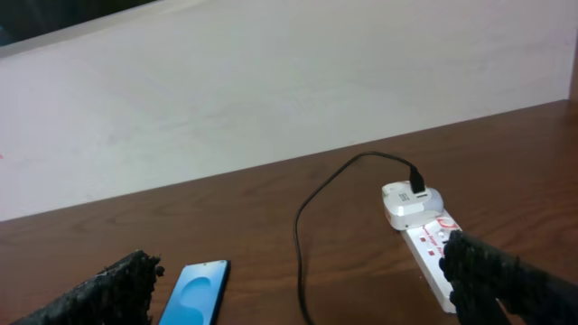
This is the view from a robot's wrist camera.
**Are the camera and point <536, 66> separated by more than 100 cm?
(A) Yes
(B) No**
(B)

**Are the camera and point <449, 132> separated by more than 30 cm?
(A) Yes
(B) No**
(A)

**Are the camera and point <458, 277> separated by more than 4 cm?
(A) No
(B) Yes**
(B)

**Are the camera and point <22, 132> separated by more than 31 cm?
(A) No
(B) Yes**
(B)

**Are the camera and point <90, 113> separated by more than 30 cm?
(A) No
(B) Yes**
(B)

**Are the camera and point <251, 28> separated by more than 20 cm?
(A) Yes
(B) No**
(A)

